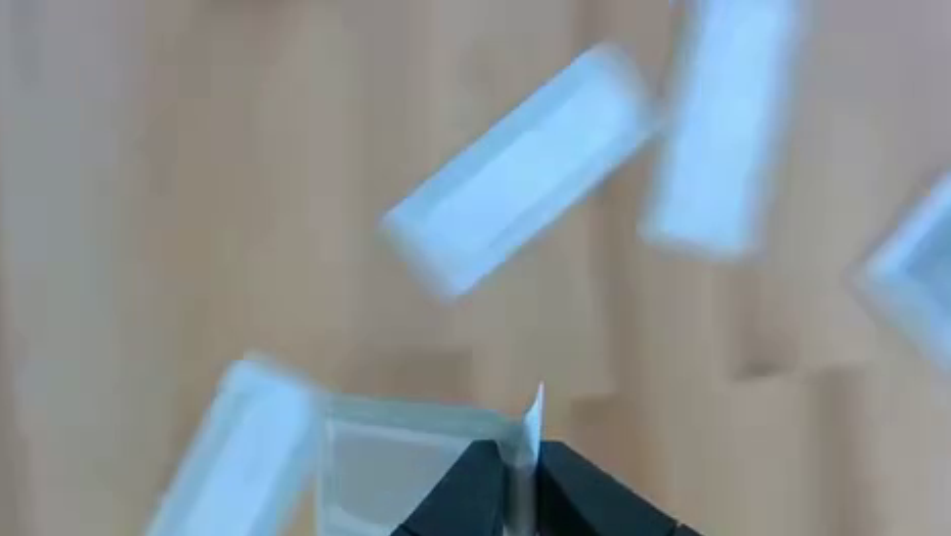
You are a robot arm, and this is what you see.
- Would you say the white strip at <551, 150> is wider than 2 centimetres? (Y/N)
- Y
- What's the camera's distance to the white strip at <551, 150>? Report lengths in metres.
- 0.209 metres
